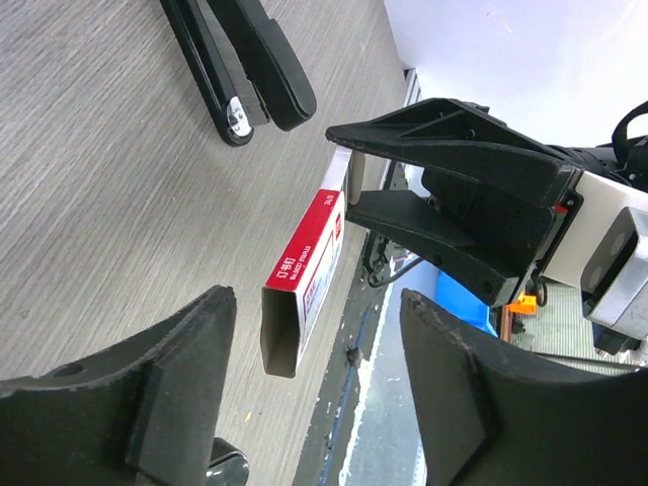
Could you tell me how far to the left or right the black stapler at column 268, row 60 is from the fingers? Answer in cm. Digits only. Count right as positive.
-2.9

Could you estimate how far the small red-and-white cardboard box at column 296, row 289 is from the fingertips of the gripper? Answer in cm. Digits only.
3.4

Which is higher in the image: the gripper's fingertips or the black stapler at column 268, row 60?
The black stapler at column 268, row 60

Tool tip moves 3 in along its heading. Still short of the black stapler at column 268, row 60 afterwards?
Yes

